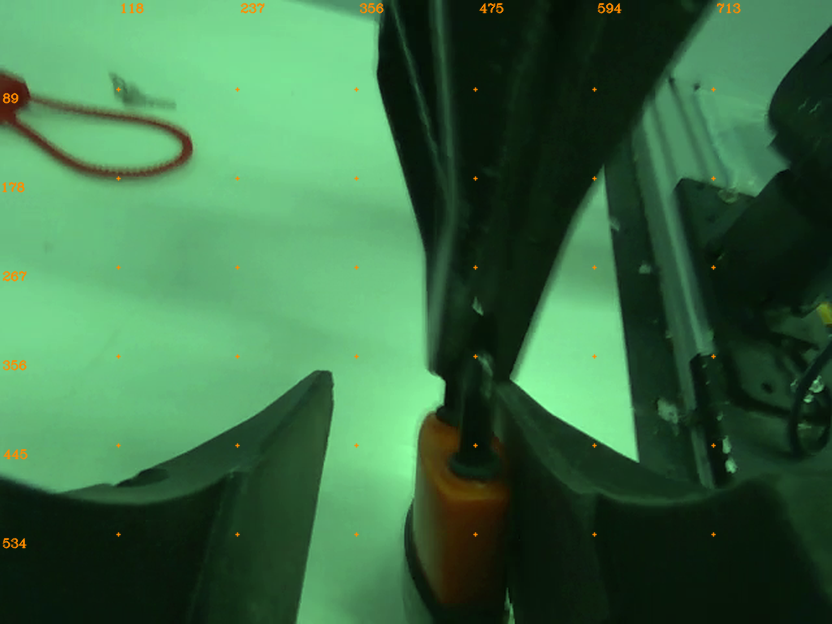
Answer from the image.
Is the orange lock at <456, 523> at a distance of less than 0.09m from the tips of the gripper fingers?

yes

